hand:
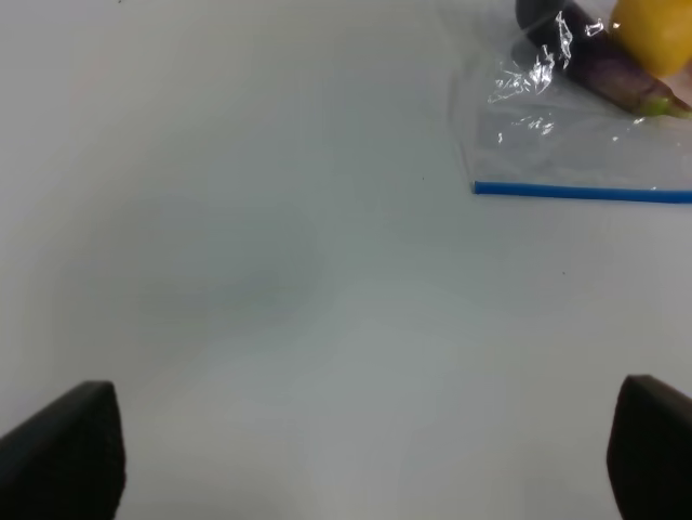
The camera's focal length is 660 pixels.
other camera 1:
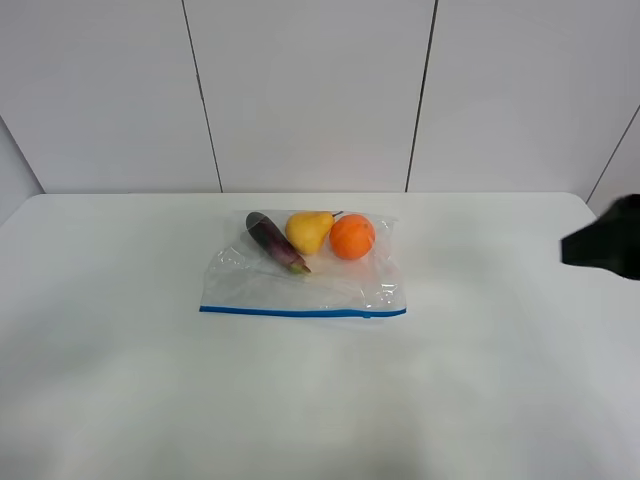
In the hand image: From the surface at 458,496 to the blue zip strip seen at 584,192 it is six inches.
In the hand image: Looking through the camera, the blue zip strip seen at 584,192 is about thirteen inches away.
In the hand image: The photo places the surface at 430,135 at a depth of thirteen inches.
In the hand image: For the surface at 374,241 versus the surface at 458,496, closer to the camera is the surface at 458,496.
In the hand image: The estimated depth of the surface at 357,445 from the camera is eleven inches.
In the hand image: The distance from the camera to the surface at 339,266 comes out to twelve inches.
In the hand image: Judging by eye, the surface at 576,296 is twelve inches from the camera.
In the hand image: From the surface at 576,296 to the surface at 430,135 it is four inches.
